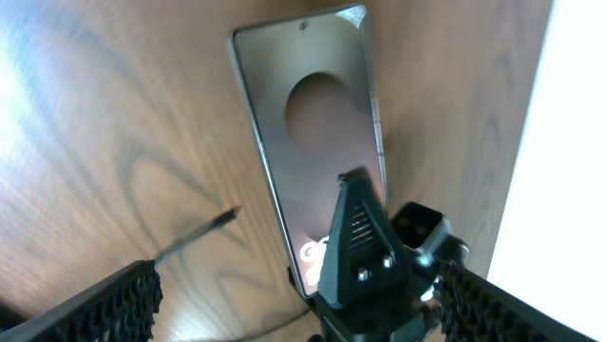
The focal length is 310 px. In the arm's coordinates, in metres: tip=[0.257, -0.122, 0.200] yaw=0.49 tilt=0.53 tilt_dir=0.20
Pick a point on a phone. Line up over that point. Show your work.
Phone: at (300, 56)
Spot straight below the gripper: (175, 83)
Offset right in the image: about 0.046 m
Offset up in the image: about 0.042 m
Image right, in the arm's axes = (cos(yaw), sin(yaw)) = (cos(0.49), sin(0.49)) = (0.882, 0.471)
Image up, in the arm's axes = (-sin(yaw), cos(yaw)) = (-0.471, 0.882)
Move = offset right * image right + offset up * image up = 0.046 * (0.882, 0.471) + 0.042 * (-0.471, 0.882) = (0.021, 0.059) m
Target = tip + move = (0.257, -0.122) + (0.021, 0.059) = (0.278, -0.063) m
Distance to move = sqrt(0.021^2 + 0.059^2) = 0.063 m
Already lined up (within 0.02 m)? 0.063 >= 0.02, so no
